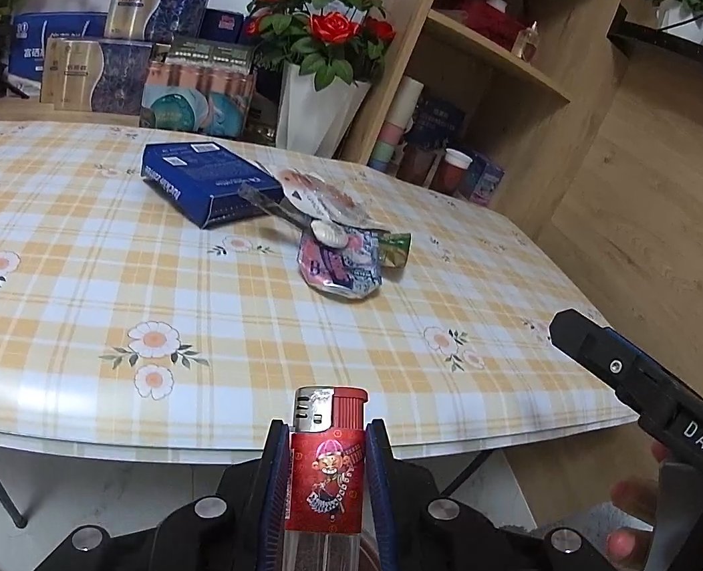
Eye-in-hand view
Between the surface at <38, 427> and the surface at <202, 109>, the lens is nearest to the surface at <38, 427>.
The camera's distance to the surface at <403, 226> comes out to 61.9 centimeters.
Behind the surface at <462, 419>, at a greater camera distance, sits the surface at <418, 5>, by 29.6 centimeters.
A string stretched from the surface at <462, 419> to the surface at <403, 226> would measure 35.0 centimeters.
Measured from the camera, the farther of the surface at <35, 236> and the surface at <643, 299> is the surface at <643, 299>.
